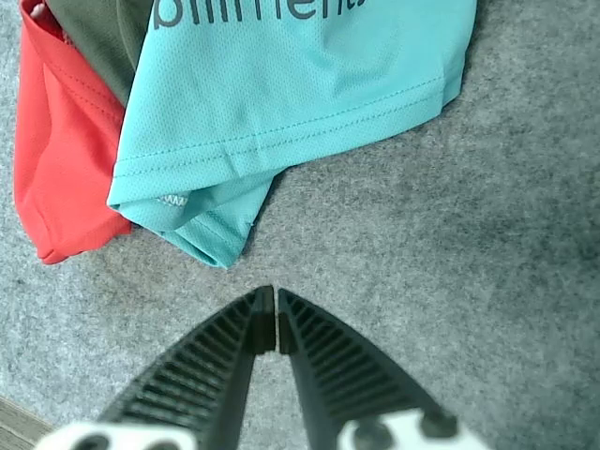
Which has the lower depth value, point (x=187, y=168) or point (x=555, y=213)?
=> point (x=187, y=168)
How much is the distance from the teal shirt @ (x=301, y=94) to point (x=405, y=362)? Round it.
=> 14 cm
what is distance of point (x=25, y=62) to the camera
Round it.
=> 23 cm
Relative to the camera, is point (x=405, y=362) nearer than the teal shirt @ (x=301, y=94)? Reply YES or NO.
=> NO
